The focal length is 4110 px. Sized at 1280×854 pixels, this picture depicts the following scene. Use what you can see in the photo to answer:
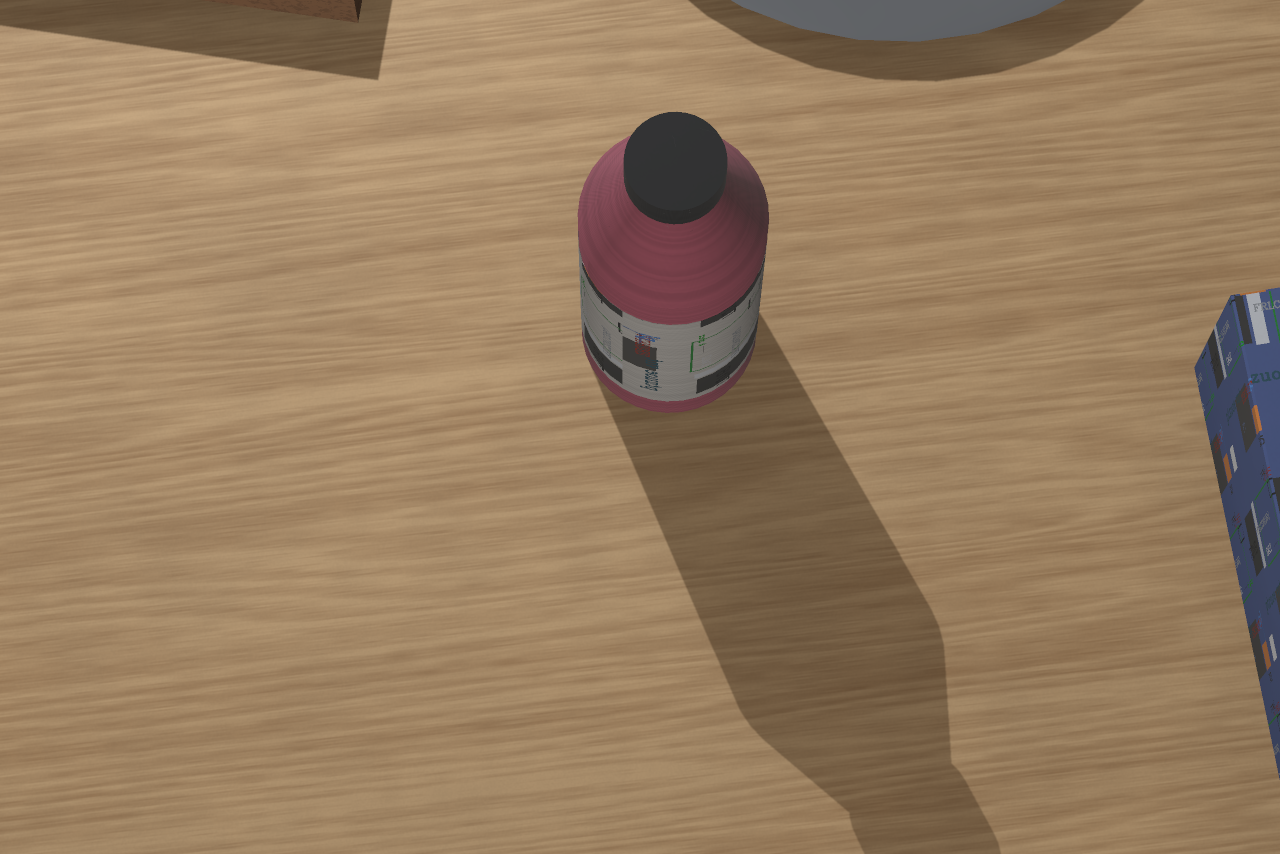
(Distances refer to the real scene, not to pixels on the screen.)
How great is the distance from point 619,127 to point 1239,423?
0.766 ft

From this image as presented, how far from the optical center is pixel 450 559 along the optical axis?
1334 mm

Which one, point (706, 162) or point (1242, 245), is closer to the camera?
point (706, 162)

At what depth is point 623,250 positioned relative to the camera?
1.216 metres

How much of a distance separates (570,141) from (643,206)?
18.7cm

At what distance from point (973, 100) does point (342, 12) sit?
0.698 feet

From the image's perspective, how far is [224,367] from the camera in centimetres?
135.0

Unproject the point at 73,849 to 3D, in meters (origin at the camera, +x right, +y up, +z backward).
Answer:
(-0.180, -0.135, -1.309)

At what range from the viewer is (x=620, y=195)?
1.208 m

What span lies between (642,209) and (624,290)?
44mm

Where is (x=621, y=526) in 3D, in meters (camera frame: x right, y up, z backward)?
(-0.006, -0.032, -1.337)

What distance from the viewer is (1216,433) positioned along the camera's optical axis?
4.361 ft

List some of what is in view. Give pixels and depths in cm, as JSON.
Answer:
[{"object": "bottle", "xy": [671, 264], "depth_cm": 121.3}]

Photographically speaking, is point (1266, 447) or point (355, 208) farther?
point (355, 208)

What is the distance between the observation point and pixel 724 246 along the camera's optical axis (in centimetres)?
121.5

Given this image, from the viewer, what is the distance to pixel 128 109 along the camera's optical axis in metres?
1.372

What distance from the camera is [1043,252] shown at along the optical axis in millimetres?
1361

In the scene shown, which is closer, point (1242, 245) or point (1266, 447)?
point (1266, 447)
